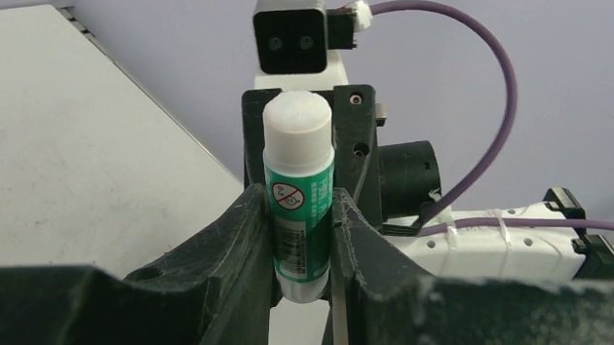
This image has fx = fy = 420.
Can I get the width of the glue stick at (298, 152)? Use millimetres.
18 mm
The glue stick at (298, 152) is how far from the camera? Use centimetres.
10.6 cm
